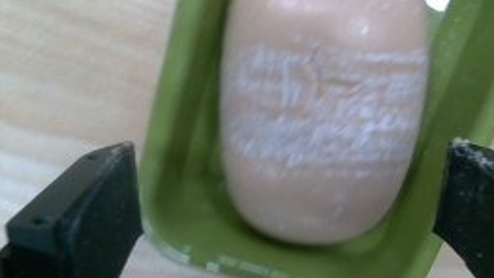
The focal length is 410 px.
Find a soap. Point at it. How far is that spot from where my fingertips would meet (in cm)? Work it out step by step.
Where the fingertips would meet: at (298, 177), depth ~ 11.2 cm
Soap: at (324, 83), depth ~ 10.4 cm
Ahead = object depth - fingertip depth = 10.4 - 11.2 = -0.8 cm
Right of the fingertips ~ 0.6 cm
Down from the fingertips ~ -2.4 cm
Straight-line distance = sqrt(ahead**2 + right**2 + down**2) = sqrt((-0.8)**2 + 0.6**2 + (-2.4)**2) = 2.6 cm
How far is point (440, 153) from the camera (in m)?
0.126
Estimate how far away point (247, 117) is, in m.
0.111
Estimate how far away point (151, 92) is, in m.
0.142
